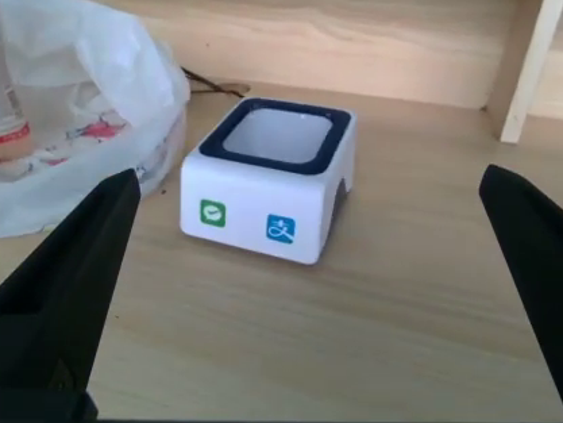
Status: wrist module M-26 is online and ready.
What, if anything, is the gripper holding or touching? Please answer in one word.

Nothing

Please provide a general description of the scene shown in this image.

A white, box-shaped device with a dark frame around its top opening and green and blue logos on its front rests on a light wooden surface. A translucent white plastic bag lies to the left, and wooden panels stand in the background. Two black gripper fingers extend into view from the left and right sides.

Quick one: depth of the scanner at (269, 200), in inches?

10.9

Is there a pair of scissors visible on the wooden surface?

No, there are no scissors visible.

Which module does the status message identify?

Module M-26

